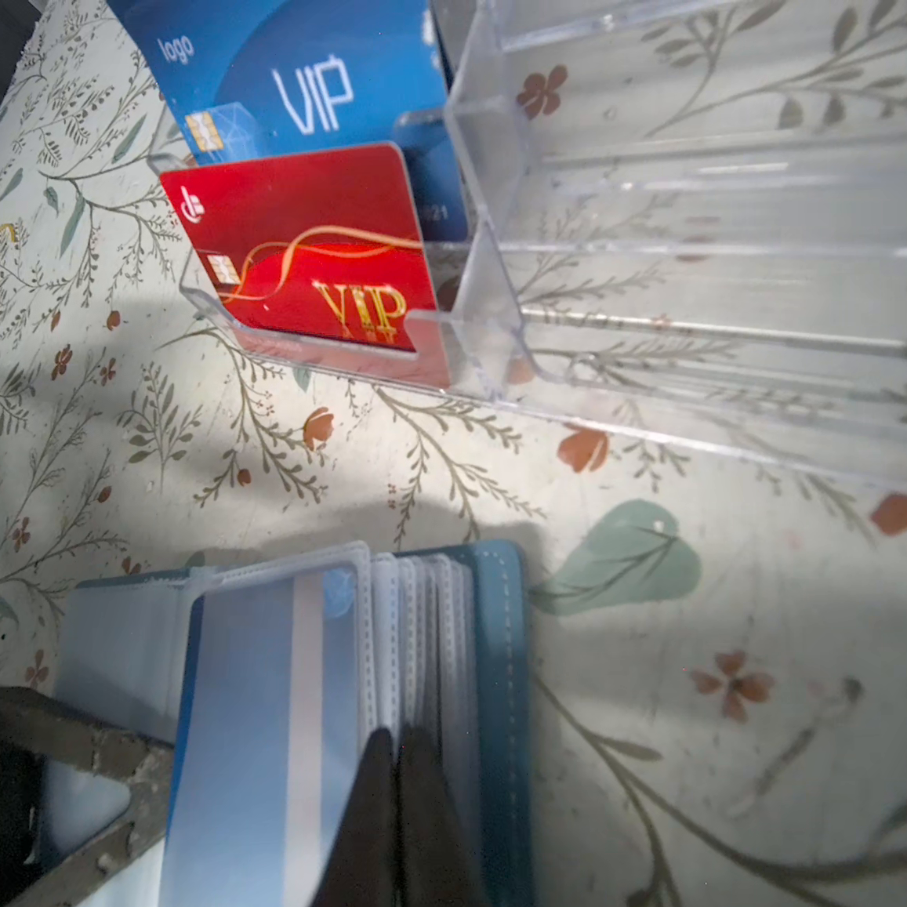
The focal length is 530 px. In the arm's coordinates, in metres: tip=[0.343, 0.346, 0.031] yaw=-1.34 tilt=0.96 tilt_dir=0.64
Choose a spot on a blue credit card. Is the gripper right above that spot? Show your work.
Blue credit card: at (264, 732)
Spot straight below the gripper: (449, 747)
Error right in the picture ≈ -0.029 m
Error up in the picture ≈ 0.004 m
Picture right, in the arm's axes = (cos(yaw), sin(yaw)) = (cos(-1.34), sin(-1.34)) = (0.229, -0.973)
Picture up, in the arm's axes = (-sin(yaw), cos(yaw)) = (0.973, 0.229)
Move = error right × picture right + error up × picture up = -0.029 × (0.229, -0.973) + 0.004 × (0.973, 0.229) = (-0.003, 0.029) m
Goal = tip + move = (0.343, 0.346) + (-0.003, 0.029) = (0.340, 0.375) m
Length of the move = √((-0.003)² + 0.029²) = 0.029 m
Lined up (within 0.02 m)? 0.029 ≥ 0.02, so no
